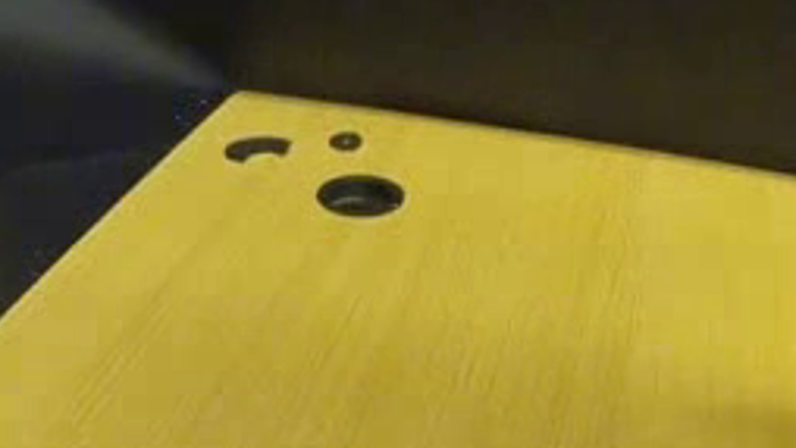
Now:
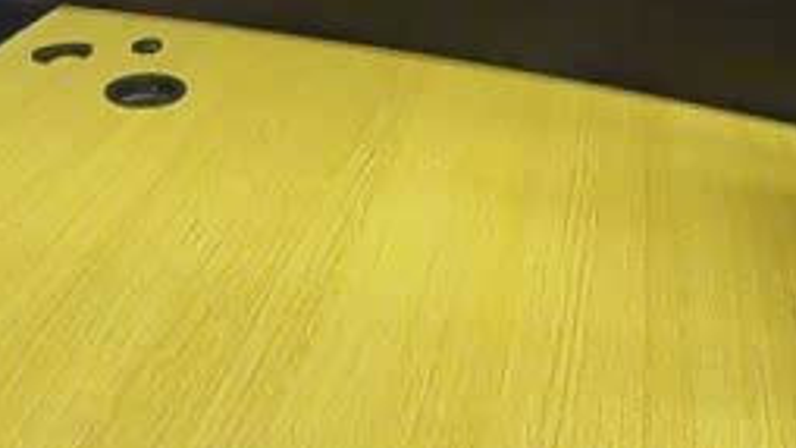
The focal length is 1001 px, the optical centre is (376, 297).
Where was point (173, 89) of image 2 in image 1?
[388, 193]
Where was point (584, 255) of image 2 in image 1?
out of view
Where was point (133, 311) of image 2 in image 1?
out of view
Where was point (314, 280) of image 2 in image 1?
[604, 418]
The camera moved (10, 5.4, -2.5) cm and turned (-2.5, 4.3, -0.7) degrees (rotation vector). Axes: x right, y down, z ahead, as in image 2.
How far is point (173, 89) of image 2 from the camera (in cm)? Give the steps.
In image 1: (388, 193)
Lens distortion: too large to triangulate
Depth ~ 65.6 cm
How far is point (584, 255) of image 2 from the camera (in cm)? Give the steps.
In image 1: out of view, so can't triangulate
Depth ~ 52.8 cm
